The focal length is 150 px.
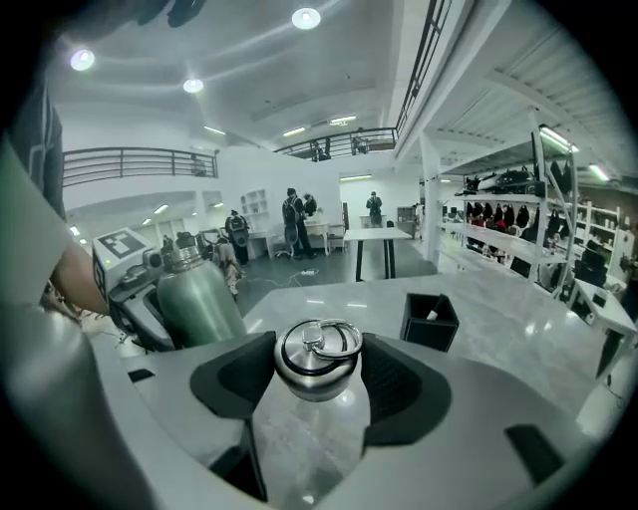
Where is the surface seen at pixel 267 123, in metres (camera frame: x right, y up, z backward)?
(-2.336, 6.268, -5.297)

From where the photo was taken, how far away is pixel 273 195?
3885 mm

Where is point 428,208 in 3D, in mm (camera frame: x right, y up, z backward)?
(1919, 893, -2227)

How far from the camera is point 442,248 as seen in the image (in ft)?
7.147

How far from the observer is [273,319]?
0.451 meters

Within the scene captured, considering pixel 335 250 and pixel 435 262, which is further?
pixel 335 250

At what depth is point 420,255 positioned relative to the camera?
294.5 centimetres

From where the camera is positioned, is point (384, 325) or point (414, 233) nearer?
point (384, 325)

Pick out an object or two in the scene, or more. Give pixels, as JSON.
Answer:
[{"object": "cup", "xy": [199, 299]}, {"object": "lid", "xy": [318, 360]}]

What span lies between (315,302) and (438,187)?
2.858 metres

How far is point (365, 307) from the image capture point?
18.07 inches

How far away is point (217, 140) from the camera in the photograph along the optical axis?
15.073 feet

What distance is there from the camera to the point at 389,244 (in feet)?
5.226

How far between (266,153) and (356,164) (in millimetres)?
2812

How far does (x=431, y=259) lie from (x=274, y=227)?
3869 mm

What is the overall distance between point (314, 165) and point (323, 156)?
1.790 metres

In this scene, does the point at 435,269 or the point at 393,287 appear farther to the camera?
the point at 435,269

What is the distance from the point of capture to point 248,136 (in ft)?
18.128
